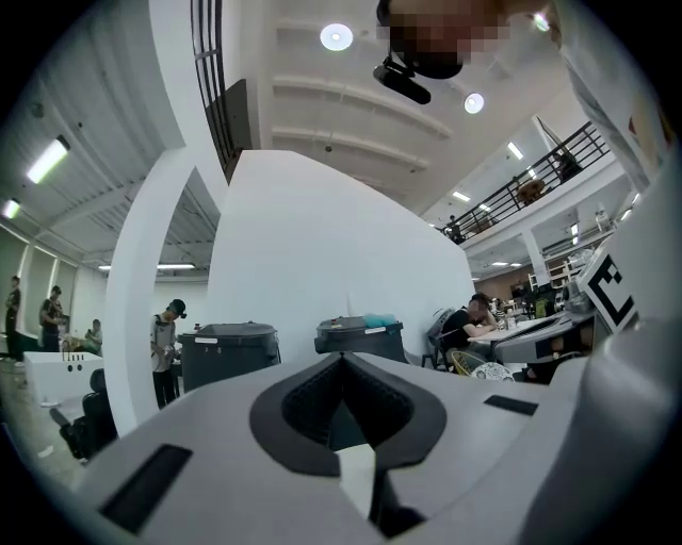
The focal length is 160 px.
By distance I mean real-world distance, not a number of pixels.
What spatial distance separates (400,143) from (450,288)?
17.222 feet

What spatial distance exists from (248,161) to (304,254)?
1.803 metres

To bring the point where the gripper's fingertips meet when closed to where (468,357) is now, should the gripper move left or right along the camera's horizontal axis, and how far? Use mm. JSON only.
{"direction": "right", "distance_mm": 1032}

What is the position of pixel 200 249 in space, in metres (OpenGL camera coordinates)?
(-2.705, 0.477, -2.529)

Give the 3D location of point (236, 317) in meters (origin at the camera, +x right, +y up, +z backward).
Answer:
(-1.018, -0.427, -1.383)

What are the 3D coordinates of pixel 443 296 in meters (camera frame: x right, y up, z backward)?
(1.585, -0.344, -2.216)

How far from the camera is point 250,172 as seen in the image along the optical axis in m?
1.896

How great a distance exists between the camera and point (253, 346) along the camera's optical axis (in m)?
0.747

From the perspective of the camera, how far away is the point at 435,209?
6031mm

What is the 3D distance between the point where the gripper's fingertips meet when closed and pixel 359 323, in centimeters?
92.3

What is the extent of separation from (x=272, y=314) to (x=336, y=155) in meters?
5.516

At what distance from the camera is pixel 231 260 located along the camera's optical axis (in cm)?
152.6

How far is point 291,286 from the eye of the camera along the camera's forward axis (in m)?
1.626

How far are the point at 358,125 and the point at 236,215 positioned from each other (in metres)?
4.777

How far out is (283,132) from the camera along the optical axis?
3.725m

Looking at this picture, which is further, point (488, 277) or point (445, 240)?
point (488, 277)

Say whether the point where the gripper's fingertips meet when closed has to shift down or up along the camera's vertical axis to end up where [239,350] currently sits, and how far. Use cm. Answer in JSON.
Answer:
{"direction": "down", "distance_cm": 34.0}

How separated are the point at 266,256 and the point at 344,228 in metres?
1.007

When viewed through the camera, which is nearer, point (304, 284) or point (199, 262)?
point (304, 284)

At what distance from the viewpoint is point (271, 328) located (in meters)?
1.104

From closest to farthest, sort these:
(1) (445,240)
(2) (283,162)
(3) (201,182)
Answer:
(3) (201,182), (2) (283,162), (1) (445,240)

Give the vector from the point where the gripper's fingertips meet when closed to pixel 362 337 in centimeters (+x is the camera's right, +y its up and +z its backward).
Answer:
(12.2, -32.2, -79.1)

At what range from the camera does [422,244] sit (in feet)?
7.816

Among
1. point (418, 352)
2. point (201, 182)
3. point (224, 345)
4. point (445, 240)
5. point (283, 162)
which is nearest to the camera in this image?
point (224, 345)

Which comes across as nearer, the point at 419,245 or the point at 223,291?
the point at 223,291

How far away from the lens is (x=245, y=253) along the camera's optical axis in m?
1.587

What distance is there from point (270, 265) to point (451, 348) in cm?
218.6
